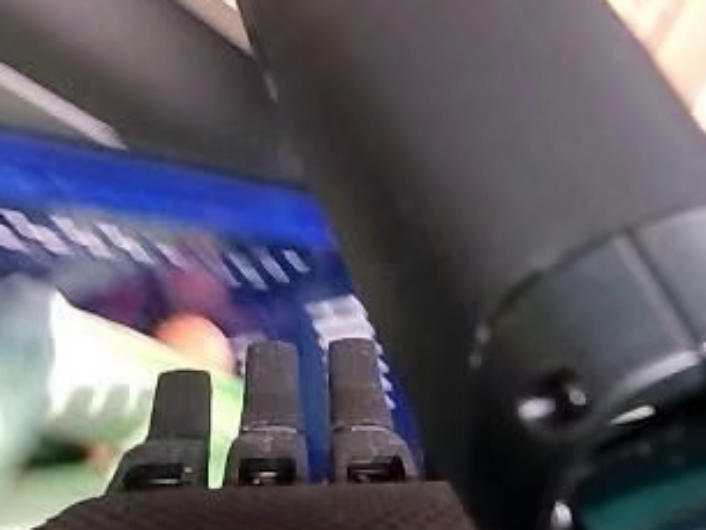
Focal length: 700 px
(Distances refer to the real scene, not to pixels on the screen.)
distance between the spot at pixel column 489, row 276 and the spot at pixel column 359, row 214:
1.6 cm
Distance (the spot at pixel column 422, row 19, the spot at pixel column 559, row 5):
1.2 cm
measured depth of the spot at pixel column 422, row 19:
6.3 cm
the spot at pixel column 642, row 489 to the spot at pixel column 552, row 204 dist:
2.3 cm
